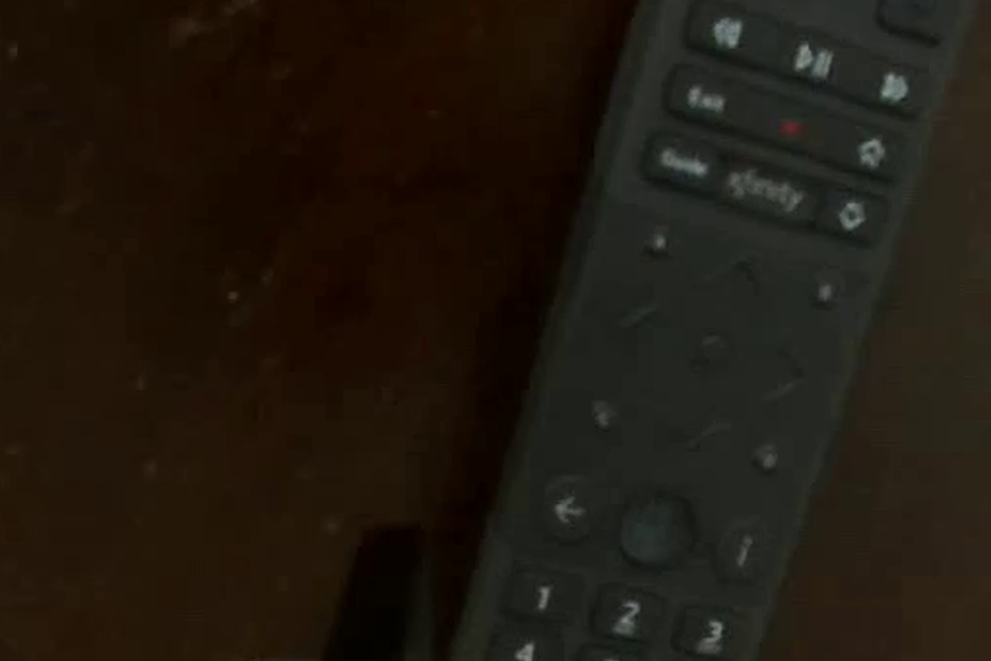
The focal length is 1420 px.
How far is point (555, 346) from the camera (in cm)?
19.4
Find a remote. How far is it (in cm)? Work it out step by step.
Location: (745, 328)
Edges: (568, 241), (867, 326)
Size in the image = √((867 − 568)² + (326 − 241)²) = 311 px
Physical size ≈ 4.4 cm
Depth = focal length × physical size ÷ size in the image = 1420 × 4.4 ÷ 311 = 20.1 cm
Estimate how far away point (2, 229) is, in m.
0.198
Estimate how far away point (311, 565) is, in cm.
22.1
